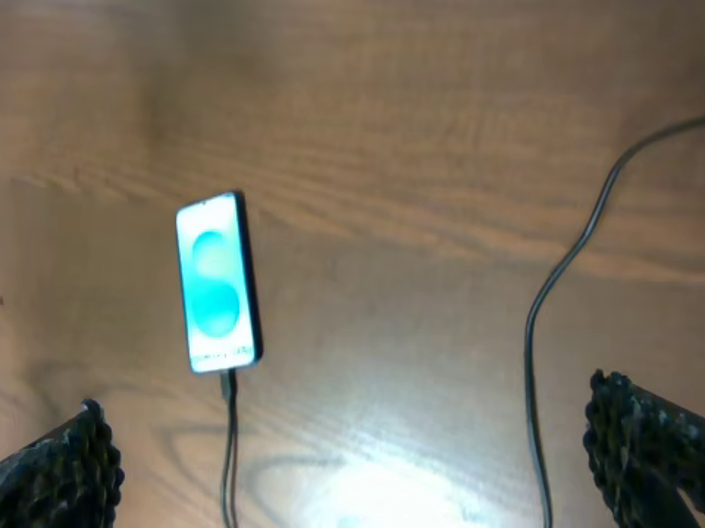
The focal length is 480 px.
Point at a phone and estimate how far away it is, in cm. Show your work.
Location: (216, 273)
Edges: (207, 200), (228, 368)
Apparent span = sqrt((228 - 207)^2 + (368 - 200)^2) = 169 px
Actual span: about 15.9 cm
Depth = focal length * actual span / apparent span = 480 * 15.9 / 169 = 45.2 cm
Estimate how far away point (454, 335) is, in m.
0.35
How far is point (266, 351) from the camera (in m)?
0.42
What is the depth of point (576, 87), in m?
0.34
